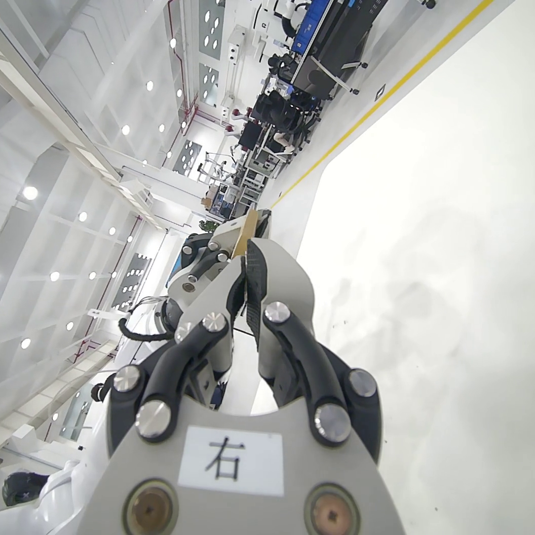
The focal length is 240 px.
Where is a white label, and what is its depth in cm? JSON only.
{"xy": [218, 459], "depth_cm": 5.5}
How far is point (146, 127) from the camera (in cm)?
605.4
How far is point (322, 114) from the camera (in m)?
3.730
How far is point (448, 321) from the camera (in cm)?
18.1
